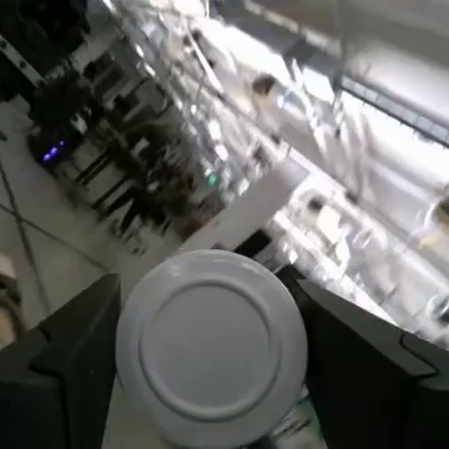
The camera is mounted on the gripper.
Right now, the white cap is 2.3 centimetres from the gripper tips.
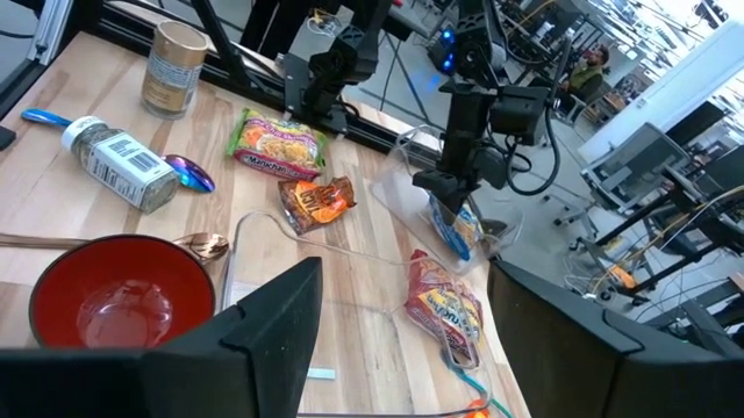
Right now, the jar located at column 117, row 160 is 37.9 centimetres from the gripper tips.
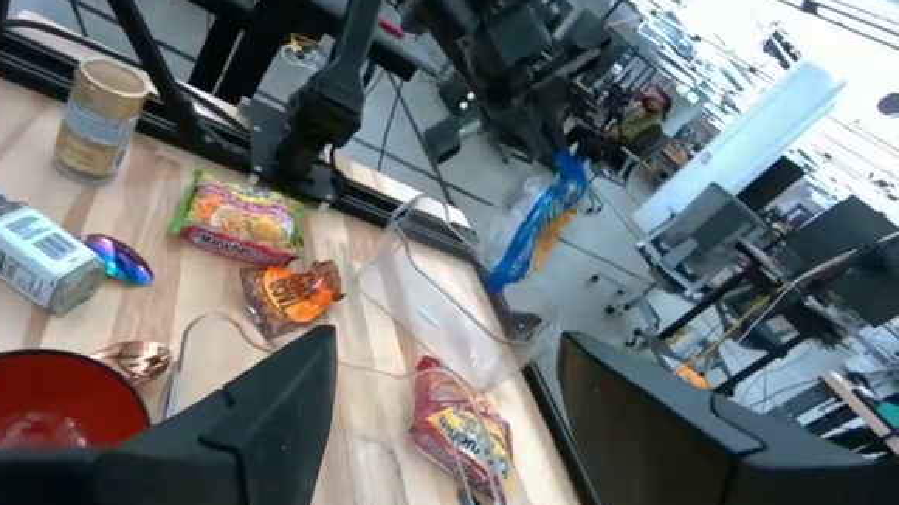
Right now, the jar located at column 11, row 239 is 39.5 centimetres from the gripper tips.
